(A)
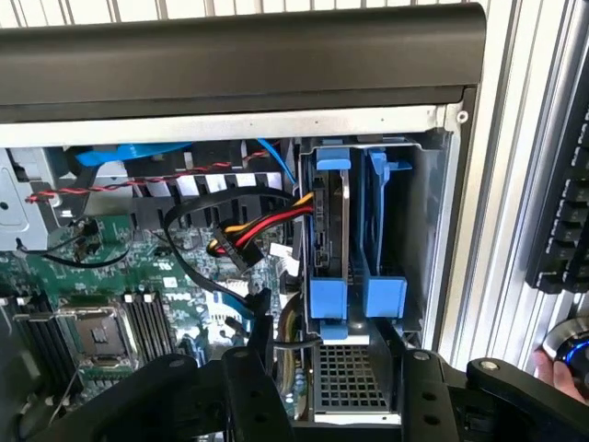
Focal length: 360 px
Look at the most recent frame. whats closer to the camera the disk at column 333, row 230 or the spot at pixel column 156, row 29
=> spot at pixel column 156, row 29
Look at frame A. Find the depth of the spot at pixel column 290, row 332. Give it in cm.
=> 29.9
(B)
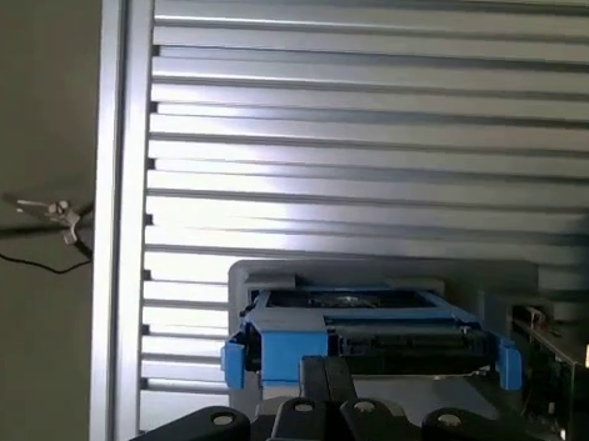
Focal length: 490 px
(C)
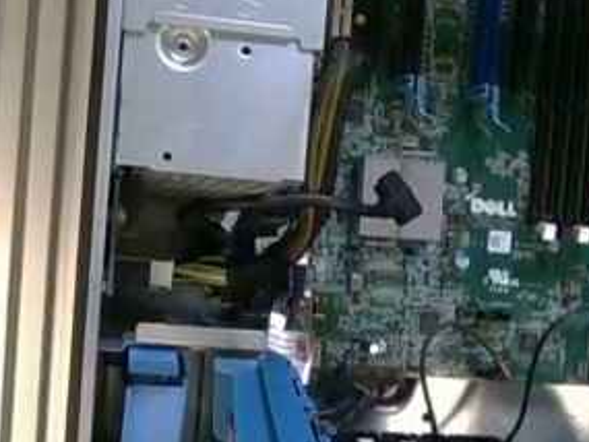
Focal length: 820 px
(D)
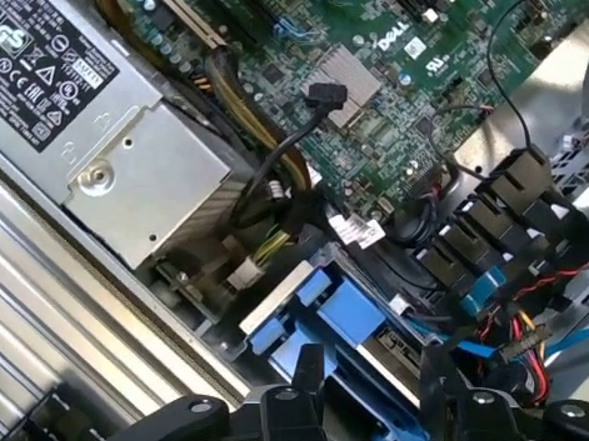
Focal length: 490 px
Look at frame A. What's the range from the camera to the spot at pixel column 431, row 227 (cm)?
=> 20.3
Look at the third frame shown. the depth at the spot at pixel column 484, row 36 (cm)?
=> 44.3
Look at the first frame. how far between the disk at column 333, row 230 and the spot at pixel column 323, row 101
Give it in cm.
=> 7.1
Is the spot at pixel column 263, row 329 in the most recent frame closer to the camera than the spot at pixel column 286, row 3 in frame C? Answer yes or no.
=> Yes
